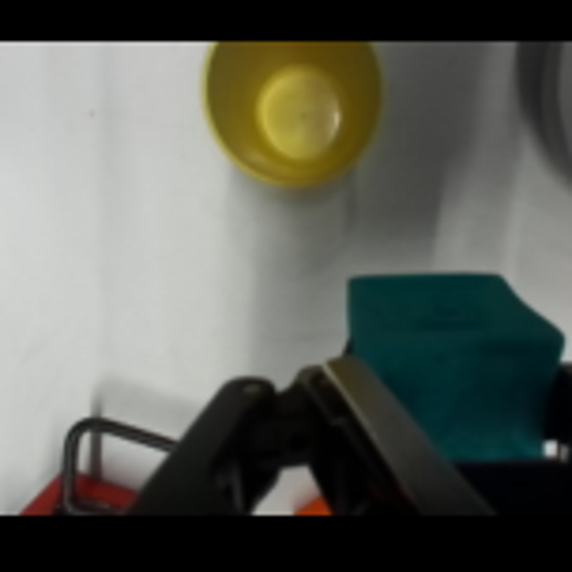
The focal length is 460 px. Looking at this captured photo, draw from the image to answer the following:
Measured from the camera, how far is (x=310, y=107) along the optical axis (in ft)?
0.886

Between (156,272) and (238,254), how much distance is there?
5.5 centimetres

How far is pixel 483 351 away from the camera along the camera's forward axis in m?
0.112

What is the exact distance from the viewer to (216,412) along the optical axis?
103 mm

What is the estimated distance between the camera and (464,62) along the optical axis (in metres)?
0.256

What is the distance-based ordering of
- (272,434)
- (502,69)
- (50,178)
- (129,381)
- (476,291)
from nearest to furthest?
(272,434) → (476,291) → (502,69) → (50,178) → (129,381)

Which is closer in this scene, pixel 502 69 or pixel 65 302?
pixel 502 69

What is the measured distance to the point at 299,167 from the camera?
270mm

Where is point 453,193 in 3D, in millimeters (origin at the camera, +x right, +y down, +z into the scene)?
(105, -58, 274)

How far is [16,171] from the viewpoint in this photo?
0.979 ft

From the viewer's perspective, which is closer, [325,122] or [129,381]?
[325,122]

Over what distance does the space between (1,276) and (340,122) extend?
0.776ft

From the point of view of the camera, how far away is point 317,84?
266 mm

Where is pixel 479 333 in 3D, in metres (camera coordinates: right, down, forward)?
(0.051, 0.012, 0.115)

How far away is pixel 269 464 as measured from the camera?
0.109 m

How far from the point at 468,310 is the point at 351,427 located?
58 mm

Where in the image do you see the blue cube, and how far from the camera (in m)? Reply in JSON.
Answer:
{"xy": [453, 355], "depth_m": 0.113}

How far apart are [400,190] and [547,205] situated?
9.4 centimetres
